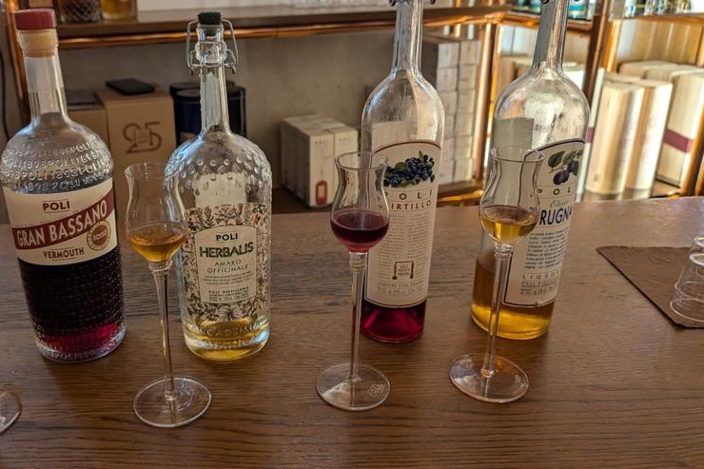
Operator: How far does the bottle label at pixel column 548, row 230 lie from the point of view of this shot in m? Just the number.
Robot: 0.677
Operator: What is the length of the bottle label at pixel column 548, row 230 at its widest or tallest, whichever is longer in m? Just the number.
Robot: 0.137
